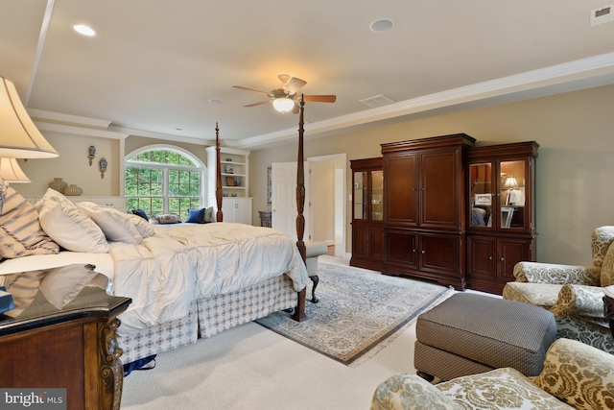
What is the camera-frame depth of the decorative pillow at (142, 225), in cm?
257.0
